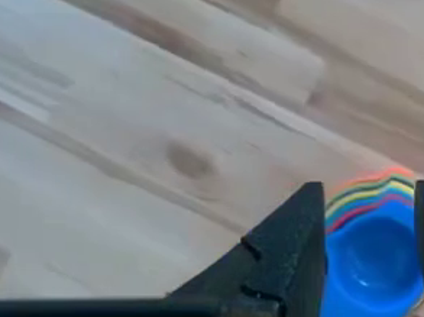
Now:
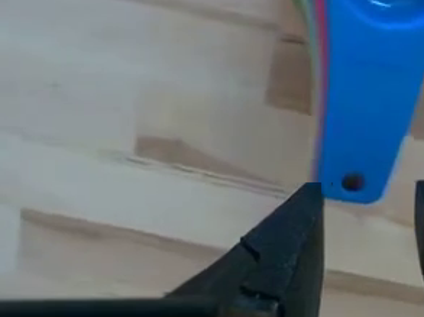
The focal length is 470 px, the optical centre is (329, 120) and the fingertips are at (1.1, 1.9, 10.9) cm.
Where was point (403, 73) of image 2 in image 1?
out of view
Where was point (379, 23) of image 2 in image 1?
[361, 302]
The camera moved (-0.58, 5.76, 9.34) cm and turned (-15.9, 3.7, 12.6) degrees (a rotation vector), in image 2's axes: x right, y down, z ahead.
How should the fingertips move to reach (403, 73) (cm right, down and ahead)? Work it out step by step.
In image 1: out of view, so can't triangulate
Depth by eye ≈ 18.2 cm
Right of the camera = (x − centre x) × depth ÷ focal length = (403 − 329) × 18.2 ÷ 470 = 2.9 cm
Down from the camera = (y − centre y) × depth ÷ focal length = (73 − 120) × 18.2 ÷ 470 = -1.8 cm
From the fingertips = (right, down, depth) − fingertips = (2.9, -1.8, 18.2) − (1.1, 1.9, 10.9) = (1.8, -3.7, 7.3) cm
Between the fingers? no
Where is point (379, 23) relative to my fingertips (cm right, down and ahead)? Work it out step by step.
In image 1: (361, 302)
Lens distortion: small
Without the rotation = (361, 302) rotated by (15.9, -3.7, -12.6) degrees = (352, 157)
Shift in y = 157 − 23 = 134 px
Pixels from centre = 157 − 120 = 37 px
Depth = (focal length × move down − pixels from centre × move ahead) ÷ shift = (470 × 5.76 − 37 × 9.34) ÷ 134 = (2707.2 − 345.58) ÷ 134 = 2361.62 ÷ 134 = 17.6 cm
Right of the camera = (x − centre x) × depth ÷ focal length = (379 − 329) × 17.6 ÷ 470 = 1.9 cm
Down from the camera = (y − centre y) × depth ÷ focal length = (23 − 120) × 17.6 ÷ 470 = -3.6 cm
From the fingertips = (right, down, depth) − fingertips = (1.9, -3.6, 17.6) − (1.1, 1.9, 10.9) = (0.8, -5.5, 6.7) cm
Between the fingers? no
